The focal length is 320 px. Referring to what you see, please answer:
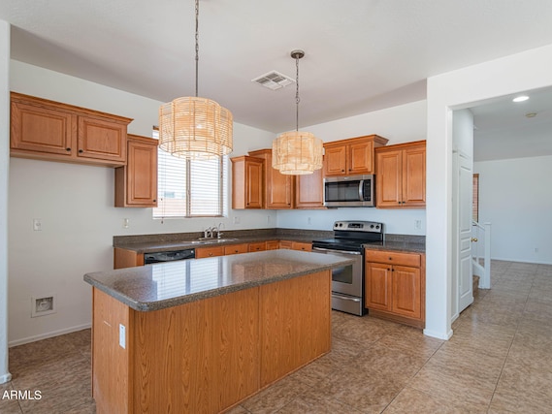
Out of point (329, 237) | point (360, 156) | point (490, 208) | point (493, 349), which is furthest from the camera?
point (490, 208)

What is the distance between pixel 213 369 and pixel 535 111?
5182mm

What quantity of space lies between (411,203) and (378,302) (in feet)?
4.25

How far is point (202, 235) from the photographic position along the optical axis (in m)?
4.71

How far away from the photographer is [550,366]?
8.82 feet

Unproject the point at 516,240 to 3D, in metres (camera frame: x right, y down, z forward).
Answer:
(6.28, 0.88, 8.09)

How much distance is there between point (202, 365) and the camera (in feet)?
6.46

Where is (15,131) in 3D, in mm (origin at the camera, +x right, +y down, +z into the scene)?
(-2300, -668, 2829)

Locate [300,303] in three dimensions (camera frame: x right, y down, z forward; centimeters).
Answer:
(20, 81, 262)

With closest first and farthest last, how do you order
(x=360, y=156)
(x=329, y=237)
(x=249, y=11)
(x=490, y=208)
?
(x=249, y=11) → (x=360, y=156) → (x=329, y=237) → (x=490, y=208)

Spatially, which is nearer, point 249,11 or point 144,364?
point 144,364

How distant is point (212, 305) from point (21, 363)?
2.09 m

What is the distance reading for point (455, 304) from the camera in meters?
3.79

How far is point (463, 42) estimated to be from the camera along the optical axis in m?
2.65

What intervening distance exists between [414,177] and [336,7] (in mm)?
2287

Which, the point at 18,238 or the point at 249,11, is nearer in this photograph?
the point at 249,11

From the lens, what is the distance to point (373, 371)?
8.57 ft

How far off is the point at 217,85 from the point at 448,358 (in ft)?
12.0

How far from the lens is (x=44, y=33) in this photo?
8.68ft

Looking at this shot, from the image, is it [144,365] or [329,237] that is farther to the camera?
[329,237]

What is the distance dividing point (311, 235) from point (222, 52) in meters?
3.26

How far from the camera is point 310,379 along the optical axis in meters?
2.48

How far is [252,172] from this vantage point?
16.8ft
